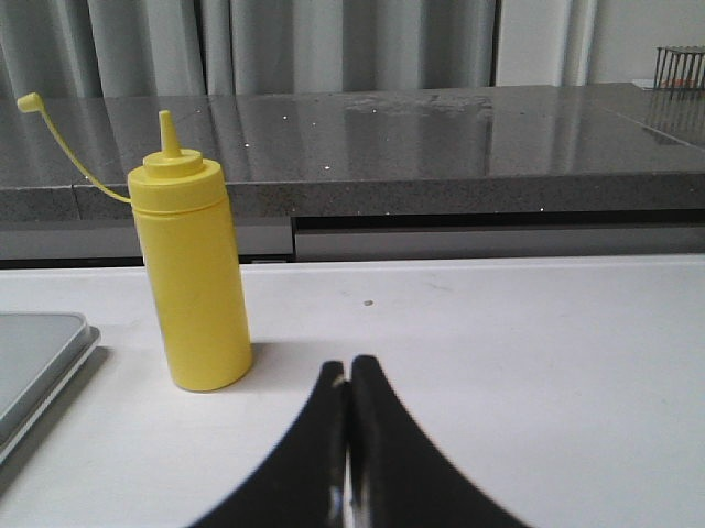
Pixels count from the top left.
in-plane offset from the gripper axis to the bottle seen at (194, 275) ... Left: 4.2 in, then down: 2.8 in.
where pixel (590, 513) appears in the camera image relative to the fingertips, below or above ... Below.
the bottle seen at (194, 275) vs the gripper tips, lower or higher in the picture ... Higher.
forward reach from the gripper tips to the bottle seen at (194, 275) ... 9.2 in.
